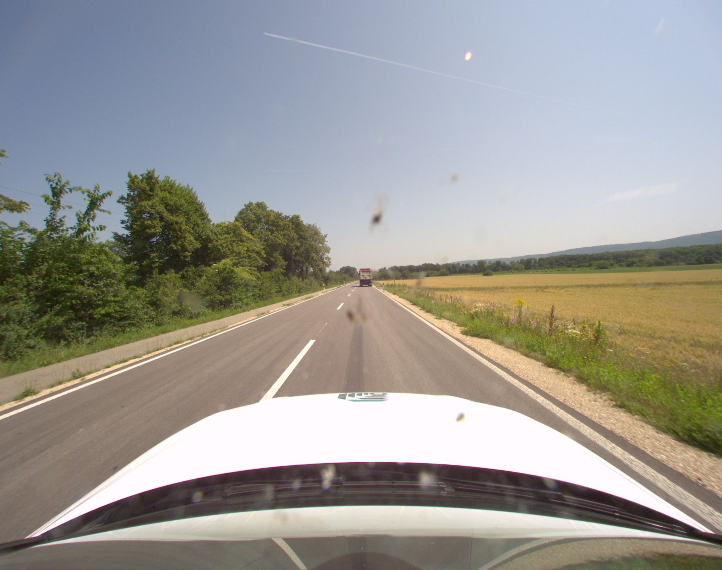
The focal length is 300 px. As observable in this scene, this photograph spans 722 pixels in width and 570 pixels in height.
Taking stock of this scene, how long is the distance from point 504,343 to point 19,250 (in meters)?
14.0

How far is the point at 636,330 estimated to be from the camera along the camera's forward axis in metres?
9.51

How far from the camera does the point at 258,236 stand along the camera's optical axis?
3846cm

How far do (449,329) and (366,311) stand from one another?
5680 millimetres

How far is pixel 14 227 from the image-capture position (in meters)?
9.40

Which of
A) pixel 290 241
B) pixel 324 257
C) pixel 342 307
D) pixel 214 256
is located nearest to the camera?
pixel 342 307

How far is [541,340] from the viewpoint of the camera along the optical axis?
23.1 feet

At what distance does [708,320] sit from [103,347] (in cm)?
1997

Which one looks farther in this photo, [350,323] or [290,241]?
[290,241]

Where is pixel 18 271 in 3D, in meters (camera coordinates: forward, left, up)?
(9.02, 10.27, 0.39)

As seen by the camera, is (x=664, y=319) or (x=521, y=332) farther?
(x=664, y=319)

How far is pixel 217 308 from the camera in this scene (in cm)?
1989

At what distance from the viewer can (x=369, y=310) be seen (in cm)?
1458

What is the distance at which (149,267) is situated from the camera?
21.4m

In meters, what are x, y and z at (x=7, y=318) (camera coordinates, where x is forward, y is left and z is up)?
(8.31, 9.73, -0.91)

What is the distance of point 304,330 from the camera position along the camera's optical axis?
9438 millimetres

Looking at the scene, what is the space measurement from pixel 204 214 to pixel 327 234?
51.9m

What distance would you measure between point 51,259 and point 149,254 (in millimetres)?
16331

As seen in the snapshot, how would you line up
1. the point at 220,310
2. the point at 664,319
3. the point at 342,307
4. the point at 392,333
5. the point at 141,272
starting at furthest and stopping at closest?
1. the point at 141,272
2. the point at 220,310
3. the point at 342,307
4. the point at 664,319
5. the point at 392,333

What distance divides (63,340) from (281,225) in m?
32.5

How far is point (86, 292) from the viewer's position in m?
10.1

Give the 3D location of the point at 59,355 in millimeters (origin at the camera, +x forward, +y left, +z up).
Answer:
(8473, 8419, -1940)

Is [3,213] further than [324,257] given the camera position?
No
